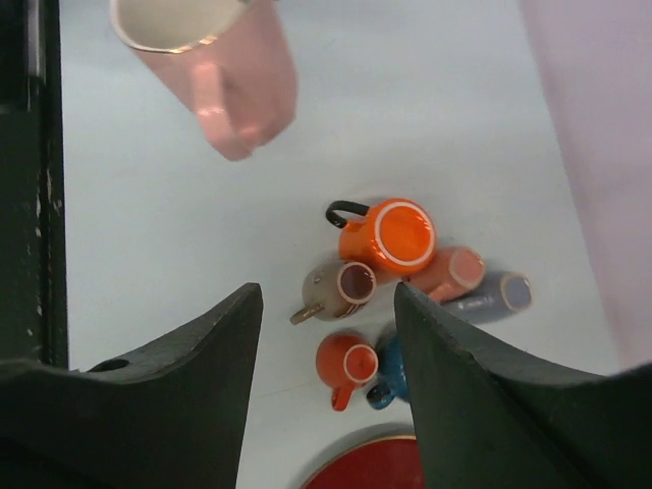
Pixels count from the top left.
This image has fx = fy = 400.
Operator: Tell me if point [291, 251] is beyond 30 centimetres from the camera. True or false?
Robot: true
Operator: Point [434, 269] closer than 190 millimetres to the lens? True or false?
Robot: false
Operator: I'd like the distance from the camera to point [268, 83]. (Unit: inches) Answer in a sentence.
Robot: Point [268, 83] lies at roughly 9.6 inches from the camera.
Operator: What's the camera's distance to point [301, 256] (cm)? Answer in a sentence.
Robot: From where the picture was taken, point [301, 256] is about 46.7 centimetres away.
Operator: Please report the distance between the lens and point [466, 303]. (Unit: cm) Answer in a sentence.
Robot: Looking through the camera, point [466, 303] is about 45.7 centimetres away.
